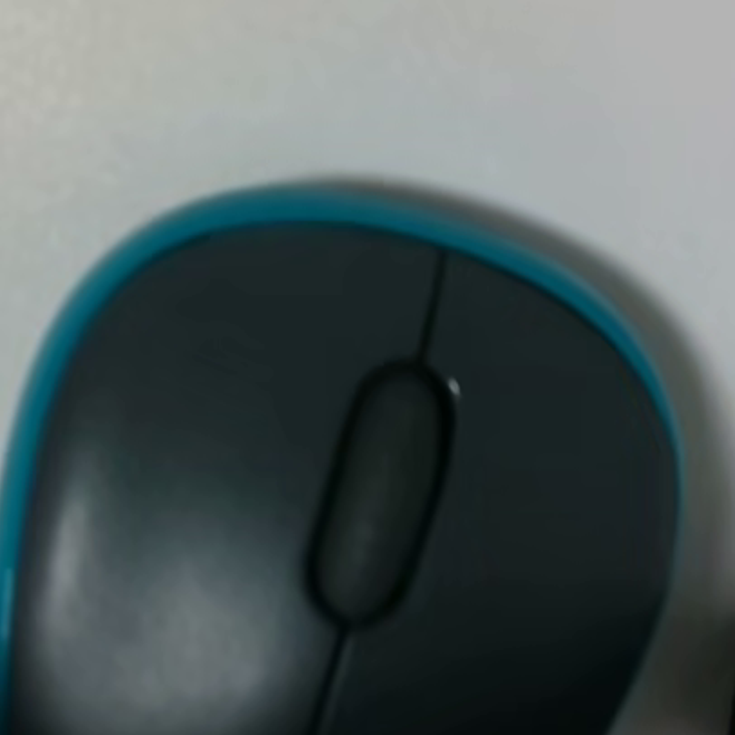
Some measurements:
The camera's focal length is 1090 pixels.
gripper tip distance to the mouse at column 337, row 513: 4.1 centimetres
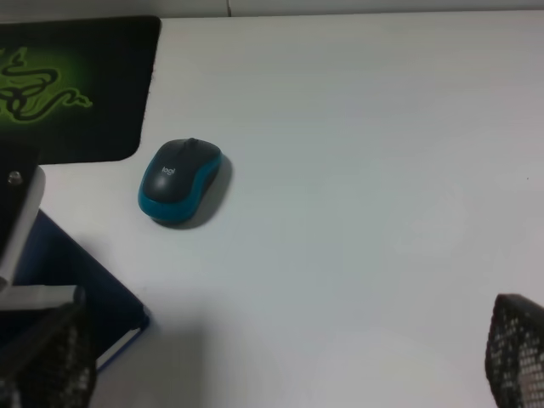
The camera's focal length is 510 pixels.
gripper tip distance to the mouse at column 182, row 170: 33.0 centimetres
